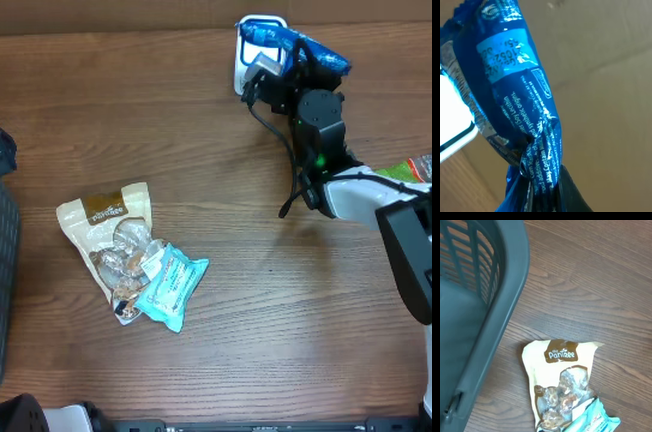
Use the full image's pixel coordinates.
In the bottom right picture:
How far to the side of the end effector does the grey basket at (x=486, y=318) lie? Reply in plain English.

About 38mm to the left, I think.

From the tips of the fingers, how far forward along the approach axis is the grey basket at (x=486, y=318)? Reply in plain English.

74mm more.

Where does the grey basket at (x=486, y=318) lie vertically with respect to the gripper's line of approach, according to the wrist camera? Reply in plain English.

Go 18mm up.

